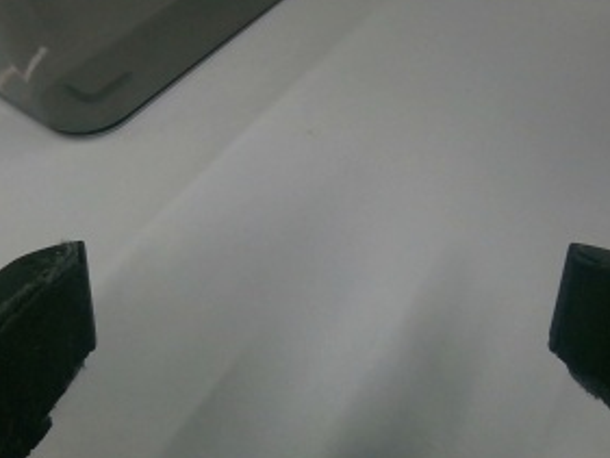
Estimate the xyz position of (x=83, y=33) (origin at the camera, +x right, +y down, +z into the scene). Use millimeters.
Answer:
(-103, -91, 213)

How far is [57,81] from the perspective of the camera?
0.20m

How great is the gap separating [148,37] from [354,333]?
0.16 m

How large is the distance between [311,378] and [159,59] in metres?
0.15

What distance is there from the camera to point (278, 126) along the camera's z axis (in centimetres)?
18.7

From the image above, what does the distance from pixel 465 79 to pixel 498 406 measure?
0.452ft

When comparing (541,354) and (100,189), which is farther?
(100,189)

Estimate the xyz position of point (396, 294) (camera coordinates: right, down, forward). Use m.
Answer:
(0.028, 0.021, 0.150)

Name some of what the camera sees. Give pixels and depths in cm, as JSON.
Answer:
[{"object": "bin", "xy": [92, 66], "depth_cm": 20.1}]

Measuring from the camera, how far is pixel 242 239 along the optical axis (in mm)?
158

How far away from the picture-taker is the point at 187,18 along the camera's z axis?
0.730 ft

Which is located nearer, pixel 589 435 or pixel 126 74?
pixel 589 435

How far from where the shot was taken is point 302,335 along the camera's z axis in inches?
5.55

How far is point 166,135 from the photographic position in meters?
0.18

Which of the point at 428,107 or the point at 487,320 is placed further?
the point at 428,107

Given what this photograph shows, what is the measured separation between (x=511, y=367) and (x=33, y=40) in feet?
0.59

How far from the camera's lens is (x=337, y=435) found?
12.6 centimetres

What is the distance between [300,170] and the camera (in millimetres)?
176
